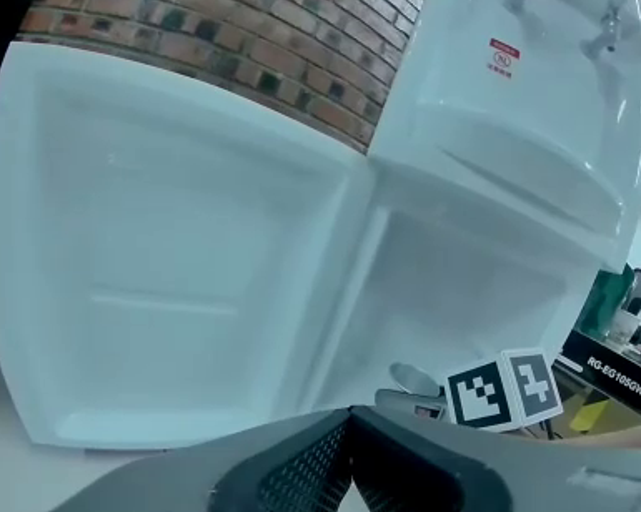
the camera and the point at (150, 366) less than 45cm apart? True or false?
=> True
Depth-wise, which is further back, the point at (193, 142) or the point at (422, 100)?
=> It would be the point at (422, 100).
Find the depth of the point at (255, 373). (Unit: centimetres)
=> Maybe 23.3cm.
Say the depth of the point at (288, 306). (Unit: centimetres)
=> It's 22.7cm away.
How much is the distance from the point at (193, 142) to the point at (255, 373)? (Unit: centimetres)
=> Estimated: 21.0cm.
